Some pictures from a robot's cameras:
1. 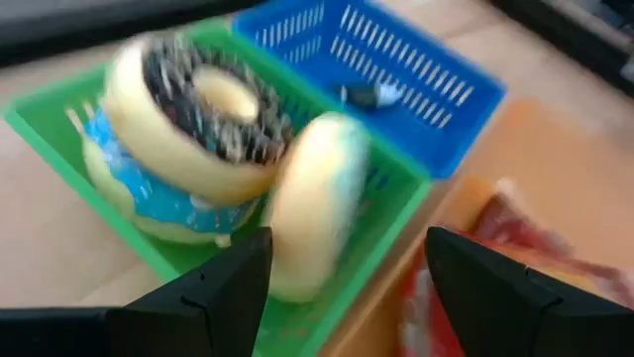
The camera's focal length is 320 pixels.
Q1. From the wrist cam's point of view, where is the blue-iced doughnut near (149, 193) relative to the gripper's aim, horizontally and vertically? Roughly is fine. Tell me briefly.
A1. It needs 75 millimetres to the left and 10 millimetres up.

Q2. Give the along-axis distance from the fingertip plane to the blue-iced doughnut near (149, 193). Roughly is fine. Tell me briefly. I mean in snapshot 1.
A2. Approximately 16 millimetres.

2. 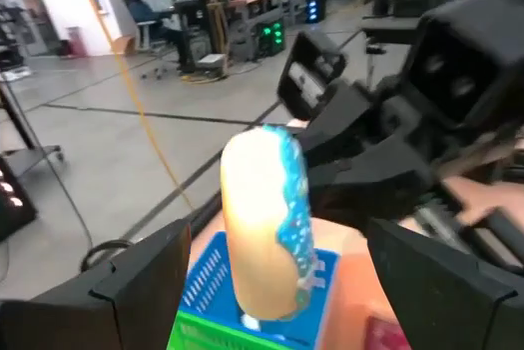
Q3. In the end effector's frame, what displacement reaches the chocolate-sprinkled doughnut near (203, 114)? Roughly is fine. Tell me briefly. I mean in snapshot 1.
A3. Shift 52 millimetres to the left, 39 millimetres up and 21 millimetres forward.

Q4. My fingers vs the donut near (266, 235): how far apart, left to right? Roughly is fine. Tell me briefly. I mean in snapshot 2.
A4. Should be 5 millimetres to the left.

